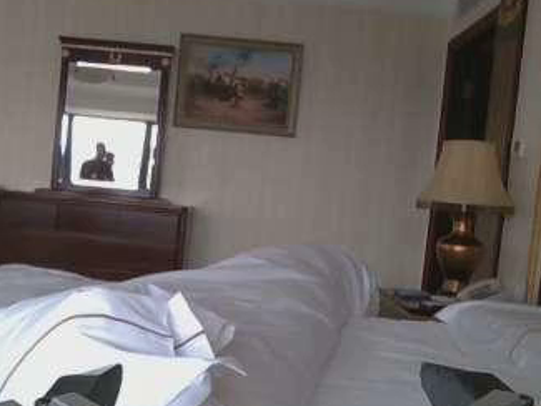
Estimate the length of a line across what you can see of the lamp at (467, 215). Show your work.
Actual size ≈ 54.2 cm
Endpoints: (446, 142), (480, 256)
Size in the image = sqrt((480 - 446)^2 + (256 - 142)^2) = 119 px
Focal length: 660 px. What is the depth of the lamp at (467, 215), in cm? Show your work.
Distance from the camera = focal length * actual size / size in the image = 660 * 54.2 / 119 = 300.6 cm
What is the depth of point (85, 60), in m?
4.237
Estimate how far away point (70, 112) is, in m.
4.248
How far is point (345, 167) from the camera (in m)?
4.320
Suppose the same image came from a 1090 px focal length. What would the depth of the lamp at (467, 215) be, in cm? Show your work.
Distance from the camera = focal length * actual size / size in the image = 1090 * 54.2 / 119 = 496.5 cm
